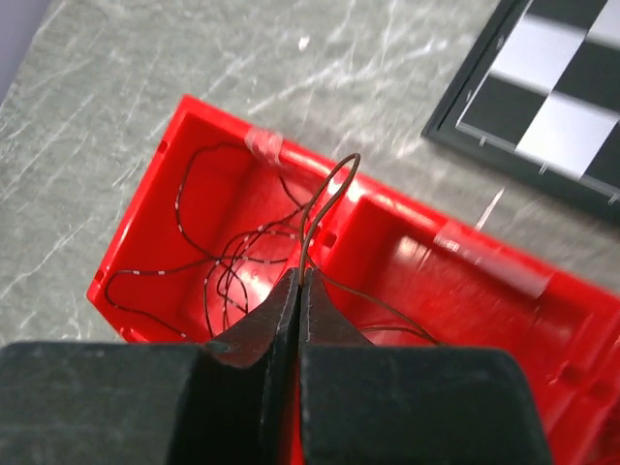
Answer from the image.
measured depth of the point at (249, 255) (cm) = 28.5
far object the point at (347, 193) vs the point at (345, 295) = point at (345, 295)
the point at (501, 199) distance from lens (cm) = 22.9
the point at (414, 205) observed depth (cm) = 17.0
the point at (212, 209)-the point at (105, 314) closer to camera = point at (105, 314)
